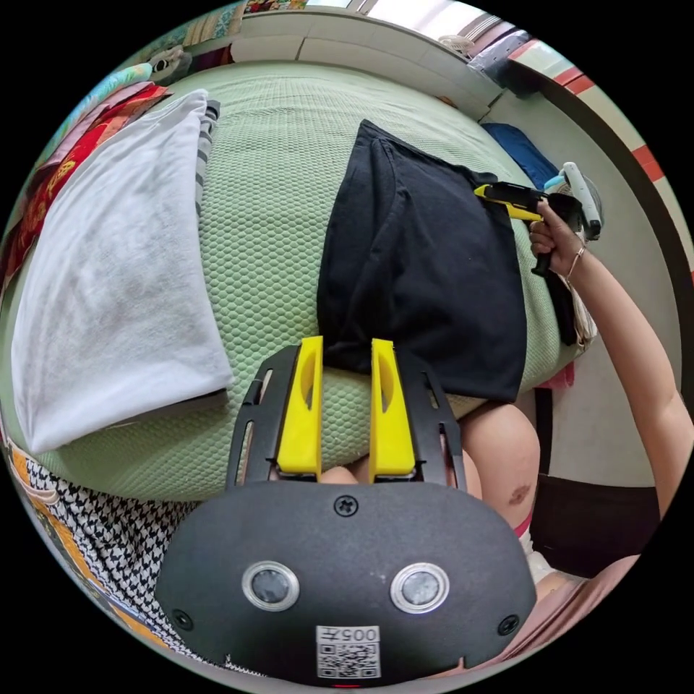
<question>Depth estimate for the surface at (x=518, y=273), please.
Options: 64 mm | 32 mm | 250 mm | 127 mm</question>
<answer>250 mm</answer>
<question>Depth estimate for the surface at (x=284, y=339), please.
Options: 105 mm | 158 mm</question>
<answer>158 mm</answer>
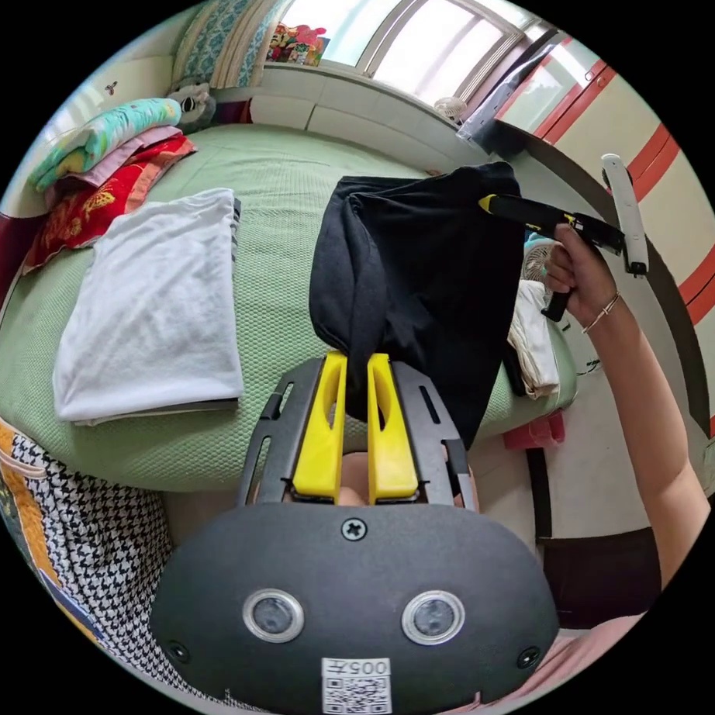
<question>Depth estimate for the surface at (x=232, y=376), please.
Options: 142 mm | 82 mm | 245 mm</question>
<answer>245 mm</answer>
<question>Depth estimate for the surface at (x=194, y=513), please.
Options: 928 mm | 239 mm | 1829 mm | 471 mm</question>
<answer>471 mm</answer>
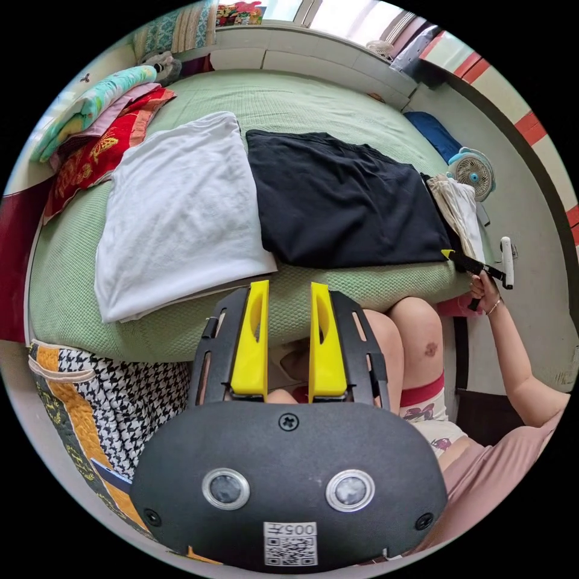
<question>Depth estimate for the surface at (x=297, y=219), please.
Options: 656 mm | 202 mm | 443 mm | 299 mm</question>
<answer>299 mm</answer>
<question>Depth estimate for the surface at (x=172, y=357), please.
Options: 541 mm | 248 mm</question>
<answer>248 mm</answer>
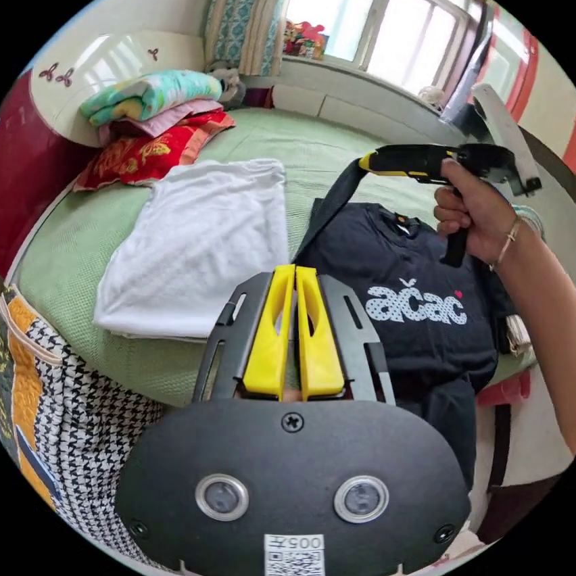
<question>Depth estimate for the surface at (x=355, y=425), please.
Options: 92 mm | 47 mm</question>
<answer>47 mm</answer>
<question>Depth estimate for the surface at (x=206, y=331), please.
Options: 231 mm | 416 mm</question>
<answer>231 mm</answer>
